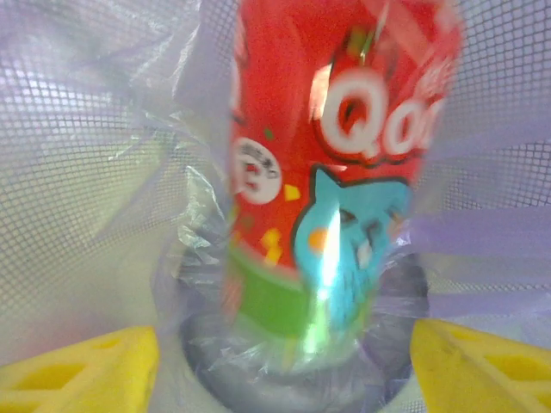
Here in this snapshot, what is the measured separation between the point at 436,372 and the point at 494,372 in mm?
20

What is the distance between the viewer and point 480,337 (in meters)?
0.076

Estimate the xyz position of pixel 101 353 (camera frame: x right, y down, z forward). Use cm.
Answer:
(-3.9, 3.3, 7.4)

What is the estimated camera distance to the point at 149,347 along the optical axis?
0.089 m

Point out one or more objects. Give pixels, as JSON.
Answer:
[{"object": "clear liner", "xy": [113, 129]}]

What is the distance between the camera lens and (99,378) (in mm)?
66

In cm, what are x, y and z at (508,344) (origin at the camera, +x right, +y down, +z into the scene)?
(5.0, 3.0, 7.3)

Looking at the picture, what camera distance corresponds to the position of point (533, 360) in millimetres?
68

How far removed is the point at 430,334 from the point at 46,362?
0.290 ft

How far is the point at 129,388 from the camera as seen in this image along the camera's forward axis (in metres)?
0.079

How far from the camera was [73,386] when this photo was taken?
0.062 metres

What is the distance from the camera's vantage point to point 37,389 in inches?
2.60

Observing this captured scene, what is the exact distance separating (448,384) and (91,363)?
0.078 metres

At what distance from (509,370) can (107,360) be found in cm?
8.6

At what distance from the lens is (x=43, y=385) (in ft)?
0.225
